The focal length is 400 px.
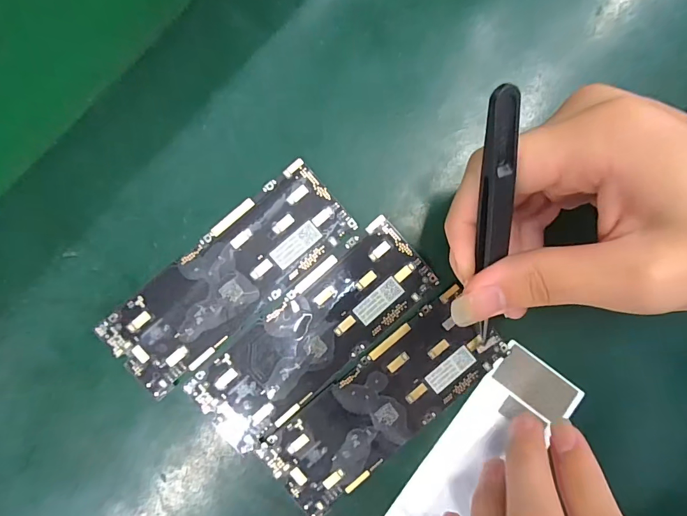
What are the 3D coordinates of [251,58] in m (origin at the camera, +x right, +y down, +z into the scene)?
(-0.043, -0.094, 0.193)

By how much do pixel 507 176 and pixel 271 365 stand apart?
13.7cm

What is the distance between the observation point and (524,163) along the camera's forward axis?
12.9 cm

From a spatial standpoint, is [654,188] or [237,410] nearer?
[654,188]

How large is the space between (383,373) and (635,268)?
116 mm

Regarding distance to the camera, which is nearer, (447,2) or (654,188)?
(654,188)

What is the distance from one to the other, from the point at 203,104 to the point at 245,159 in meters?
0.032

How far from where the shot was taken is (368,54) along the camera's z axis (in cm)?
19.5

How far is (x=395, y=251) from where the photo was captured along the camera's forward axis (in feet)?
0.632

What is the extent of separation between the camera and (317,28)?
194 mm

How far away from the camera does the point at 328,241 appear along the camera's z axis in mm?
195

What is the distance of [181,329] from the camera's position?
0.653 ft

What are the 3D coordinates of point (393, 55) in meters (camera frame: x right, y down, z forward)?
(0.025, -0.100, 0.194)

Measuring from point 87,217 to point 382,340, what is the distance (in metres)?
0.151

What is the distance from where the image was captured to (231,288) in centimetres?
19.8

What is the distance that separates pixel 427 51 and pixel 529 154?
97mm

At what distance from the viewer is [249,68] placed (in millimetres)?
193

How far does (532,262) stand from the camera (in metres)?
0.138

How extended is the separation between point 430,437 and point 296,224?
0.403 feet

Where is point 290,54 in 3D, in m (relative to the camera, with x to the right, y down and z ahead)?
(-0.025, -0.097, 0.193)
